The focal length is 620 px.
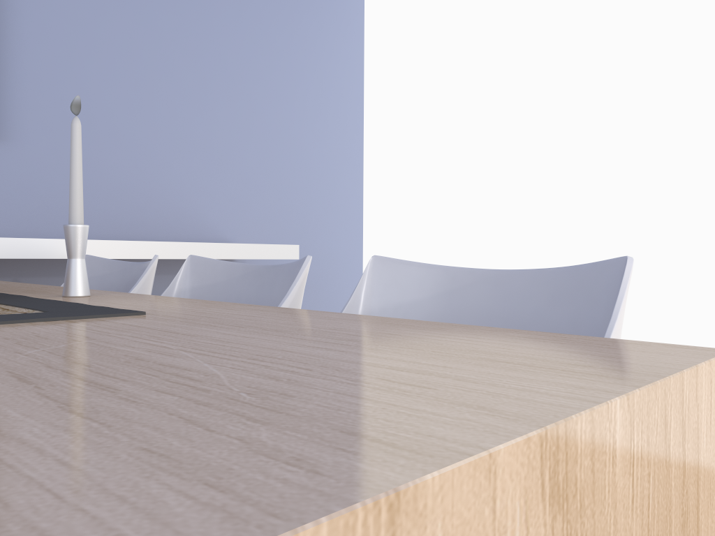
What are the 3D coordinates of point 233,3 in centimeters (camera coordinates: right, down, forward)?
(-58, -125, 292)

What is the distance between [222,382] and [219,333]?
221 millimetres

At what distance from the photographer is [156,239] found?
2.65 meters

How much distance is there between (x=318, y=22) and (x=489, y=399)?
130 inches

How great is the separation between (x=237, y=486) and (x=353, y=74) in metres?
3.52

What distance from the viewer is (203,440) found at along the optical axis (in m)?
0.24

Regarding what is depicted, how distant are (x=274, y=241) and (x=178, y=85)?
2.81 feet

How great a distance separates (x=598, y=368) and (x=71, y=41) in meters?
2.53

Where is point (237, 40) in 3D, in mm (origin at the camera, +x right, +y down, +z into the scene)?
(-568, -1078, 2937)

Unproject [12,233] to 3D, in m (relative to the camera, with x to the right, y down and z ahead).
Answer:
(-1.25, -0.13, 2.25)

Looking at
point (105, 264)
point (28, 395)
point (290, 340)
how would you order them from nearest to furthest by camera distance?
point (28, 395), point (290, 340), point (105, 264)

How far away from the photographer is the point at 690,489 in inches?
15.8

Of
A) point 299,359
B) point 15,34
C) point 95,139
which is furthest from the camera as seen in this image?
point 95,139

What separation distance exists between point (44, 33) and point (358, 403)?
99.0 inches

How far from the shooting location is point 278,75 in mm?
3120

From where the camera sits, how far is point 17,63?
7.38 ft

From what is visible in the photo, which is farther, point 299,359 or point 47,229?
point 47,229

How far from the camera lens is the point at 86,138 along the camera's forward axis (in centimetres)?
243

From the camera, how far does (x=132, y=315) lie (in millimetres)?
727

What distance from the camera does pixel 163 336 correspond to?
1.77ft

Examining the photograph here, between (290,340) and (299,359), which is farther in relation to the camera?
(290,340)

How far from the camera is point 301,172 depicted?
10.6ft

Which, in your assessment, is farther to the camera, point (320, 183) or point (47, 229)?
point (320, 183)
